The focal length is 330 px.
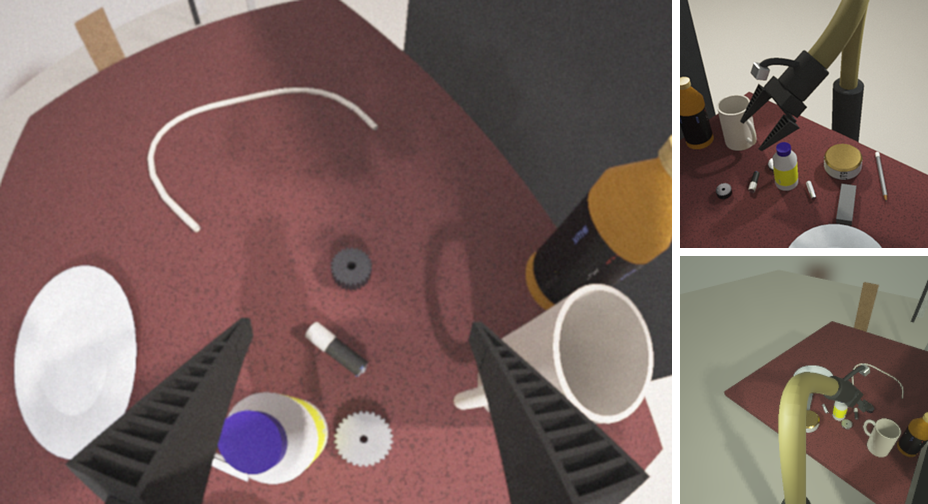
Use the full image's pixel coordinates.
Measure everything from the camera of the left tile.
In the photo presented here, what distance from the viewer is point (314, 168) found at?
0.33m

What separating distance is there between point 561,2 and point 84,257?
717 millimetres

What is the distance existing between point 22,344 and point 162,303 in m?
0.20

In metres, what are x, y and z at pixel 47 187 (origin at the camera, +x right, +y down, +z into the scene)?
(-0.448, -0.101, 0.369)

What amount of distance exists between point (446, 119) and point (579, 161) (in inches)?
10.31

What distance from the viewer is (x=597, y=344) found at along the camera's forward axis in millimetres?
168

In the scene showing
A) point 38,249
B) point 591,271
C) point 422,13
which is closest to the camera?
point 591,271

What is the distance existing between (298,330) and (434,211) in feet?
0.54

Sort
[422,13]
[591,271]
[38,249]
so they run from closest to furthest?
[591,271]
[38,249]
[422,13]

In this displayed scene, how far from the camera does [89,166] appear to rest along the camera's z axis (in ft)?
1.23

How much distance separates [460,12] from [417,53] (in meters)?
0.23

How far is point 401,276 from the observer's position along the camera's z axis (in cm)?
27.2

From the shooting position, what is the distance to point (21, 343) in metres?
0.24

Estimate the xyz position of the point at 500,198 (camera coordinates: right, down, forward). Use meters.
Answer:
(0.166, -0.056, 0.305)

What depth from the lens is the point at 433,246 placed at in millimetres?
283

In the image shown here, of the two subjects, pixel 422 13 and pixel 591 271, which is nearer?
pixel 591 271

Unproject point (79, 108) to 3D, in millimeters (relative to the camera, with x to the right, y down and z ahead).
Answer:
(-498, -278, 464)

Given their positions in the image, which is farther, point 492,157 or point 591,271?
point 492,157

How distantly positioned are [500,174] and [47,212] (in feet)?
1.94

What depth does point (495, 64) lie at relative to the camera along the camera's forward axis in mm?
507

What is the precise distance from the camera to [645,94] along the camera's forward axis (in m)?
0.25

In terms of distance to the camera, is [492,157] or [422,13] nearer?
[492,157]

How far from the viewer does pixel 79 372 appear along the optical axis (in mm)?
239
